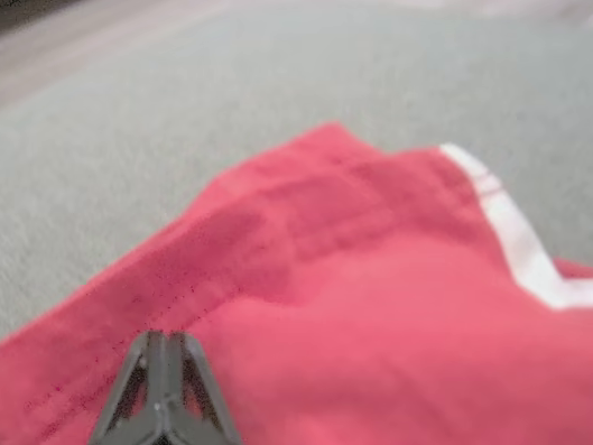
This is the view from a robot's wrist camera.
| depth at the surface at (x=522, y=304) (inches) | 5.3 |
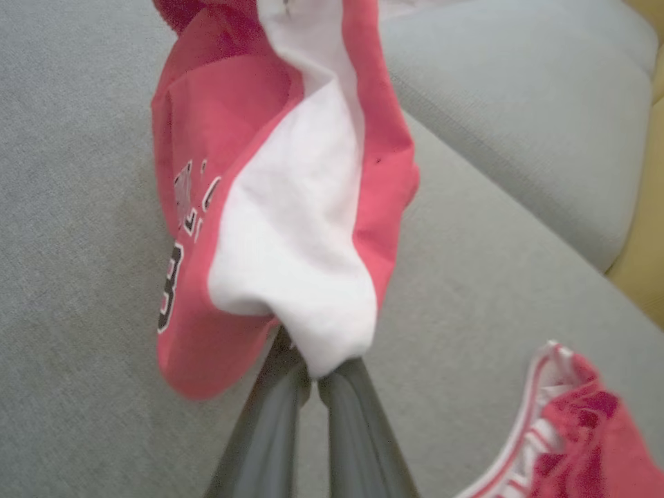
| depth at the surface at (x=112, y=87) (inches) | 11.0 |
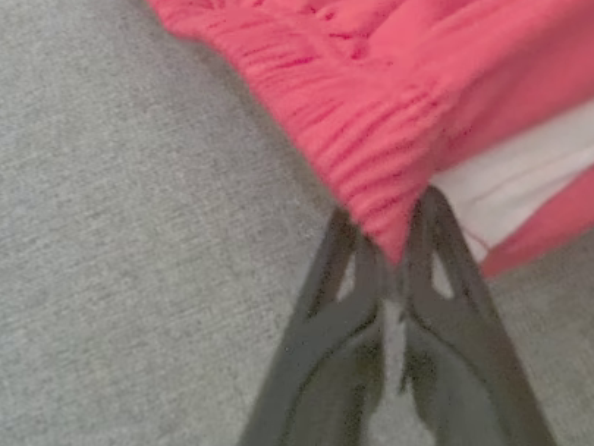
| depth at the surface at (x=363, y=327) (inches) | 3.1 |
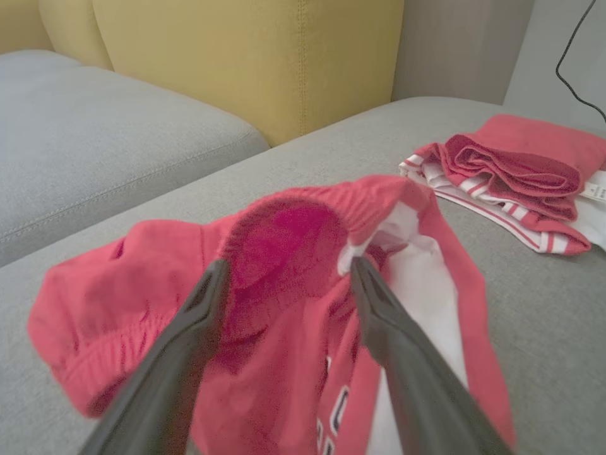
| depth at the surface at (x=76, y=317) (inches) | 4.1 |
